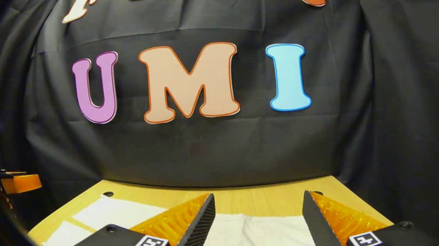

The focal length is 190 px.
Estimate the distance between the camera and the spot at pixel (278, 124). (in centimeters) I'd say 68.5 cm.
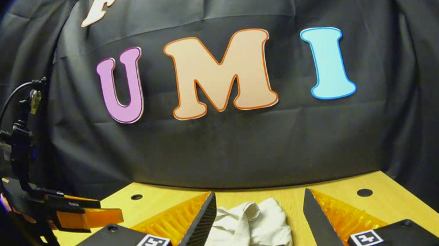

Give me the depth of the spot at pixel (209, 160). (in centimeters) It's roughly 69.0 cm from the lens.
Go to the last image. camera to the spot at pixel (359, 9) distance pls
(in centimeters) About 45.8 cm.
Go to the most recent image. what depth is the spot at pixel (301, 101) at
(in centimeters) About 56.6 cm.
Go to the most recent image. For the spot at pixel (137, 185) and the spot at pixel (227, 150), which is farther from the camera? The more distant is the spot at pixel (137, 185).
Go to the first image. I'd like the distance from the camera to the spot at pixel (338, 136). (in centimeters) Estimated at 67.0 cm.
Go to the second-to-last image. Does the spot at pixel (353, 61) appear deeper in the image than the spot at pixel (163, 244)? Yes
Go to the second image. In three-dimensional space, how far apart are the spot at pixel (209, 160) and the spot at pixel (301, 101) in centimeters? Roughly 40.9 cm.
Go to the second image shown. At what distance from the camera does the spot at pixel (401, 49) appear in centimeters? Close to 41.1 cm.
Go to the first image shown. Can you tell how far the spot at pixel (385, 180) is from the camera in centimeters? It's about 58.6 cm away.
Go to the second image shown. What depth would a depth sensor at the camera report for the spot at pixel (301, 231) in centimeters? 38.2 cm or so.
